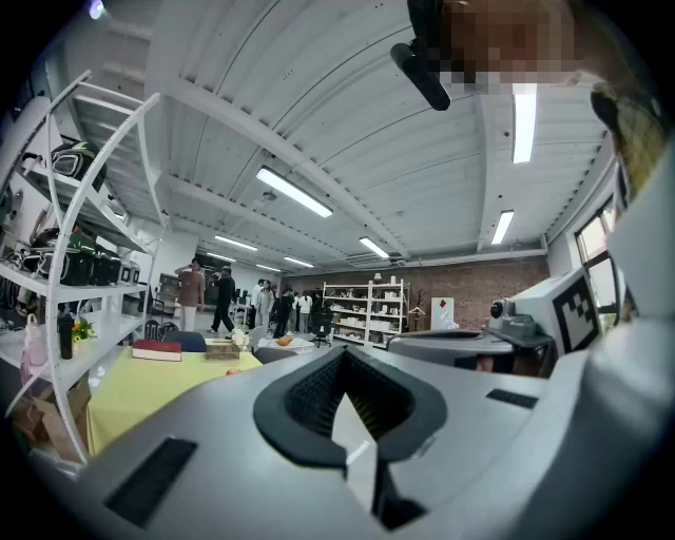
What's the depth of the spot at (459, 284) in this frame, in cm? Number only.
371.1
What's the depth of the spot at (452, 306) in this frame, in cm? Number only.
323.8
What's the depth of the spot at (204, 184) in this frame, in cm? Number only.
219.1
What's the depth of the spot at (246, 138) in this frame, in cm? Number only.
146.8
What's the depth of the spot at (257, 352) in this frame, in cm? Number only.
105.3
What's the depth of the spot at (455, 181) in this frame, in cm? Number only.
182.1
